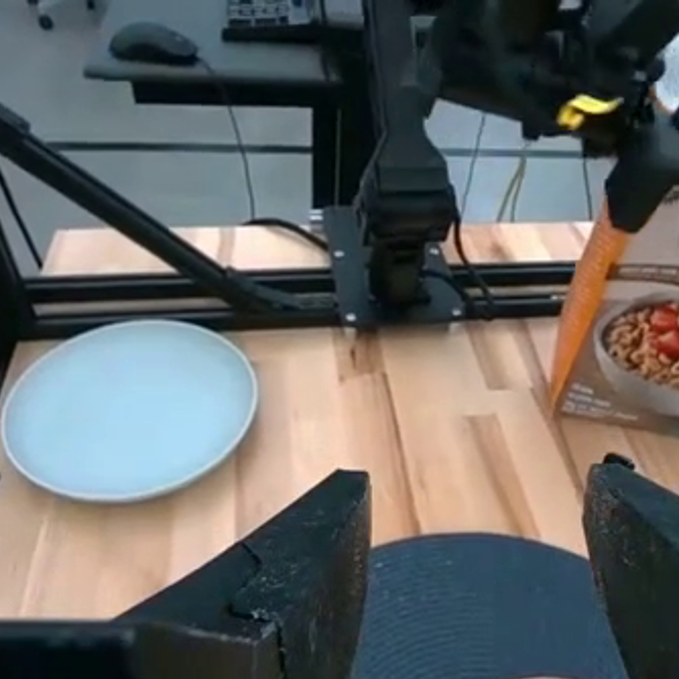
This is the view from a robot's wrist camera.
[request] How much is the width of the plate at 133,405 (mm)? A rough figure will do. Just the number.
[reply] 197
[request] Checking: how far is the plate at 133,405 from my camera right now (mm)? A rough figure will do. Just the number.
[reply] 555
